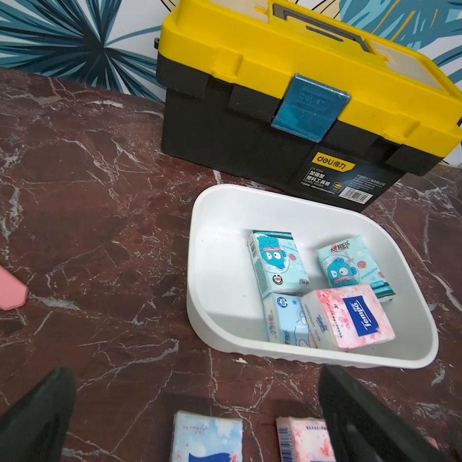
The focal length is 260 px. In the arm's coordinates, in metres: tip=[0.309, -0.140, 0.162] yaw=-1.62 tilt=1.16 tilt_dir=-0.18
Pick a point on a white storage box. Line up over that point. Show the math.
White storage box: pixel (220, 256)
Going straight down, the gripper lands at: (145, 415)
Offset right in the picture ≈ 0.071 m
Offset up in the picture ≈ 0.149 m
Picture right, in the arm's axes = (cos(yaw), sin(yaw)) = (cos(-1.62), sin(-1.62)) = (-0.049, -0.999)
Picture up, in the arm's axes = (-sin(yaw), cos(yaw)) = (0.999, -0.049)
Move = offset right × picture right + offset up × picture up = 0.071 × (-0.049, -0.999) + 0.149 × (0.999, -0.049) = (0.145, -0.078) m
Goal = tip + move = (0.309, -0.140) + (0.145, -0.078) = (0.454, -0.218) m
Distance to move = √(0.145² + (-0.078)²) = 0.165 m
Lined up before moving (within 0.02 m)? 0.165 ≥ 0.02, so no
